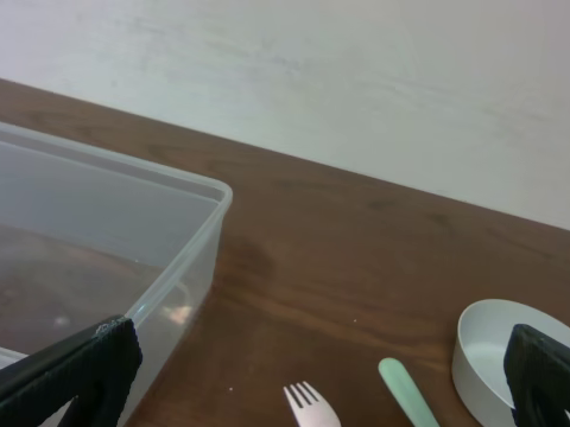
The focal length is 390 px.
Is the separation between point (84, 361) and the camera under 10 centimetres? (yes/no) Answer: yes
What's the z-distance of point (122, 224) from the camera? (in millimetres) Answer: 351 millimetres
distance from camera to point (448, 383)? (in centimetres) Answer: 29.6 centimetres
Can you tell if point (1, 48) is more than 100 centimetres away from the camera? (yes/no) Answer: no
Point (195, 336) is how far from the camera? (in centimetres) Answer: 30.5 centimetres
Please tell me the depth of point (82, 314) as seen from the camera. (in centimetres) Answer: 30.7 centimetres
